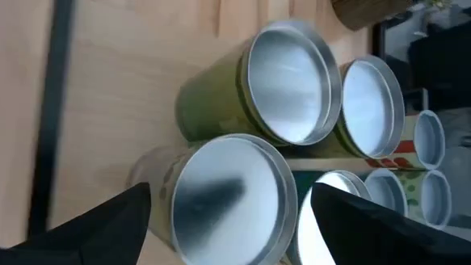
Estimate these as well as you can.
What do the fingertips have to move, sideways, up/down and forward/back, to reach the grey-topped round metal can seen at (363, 136), in centimetres?

right by 8.5, up by 0.4, forward by 5.9

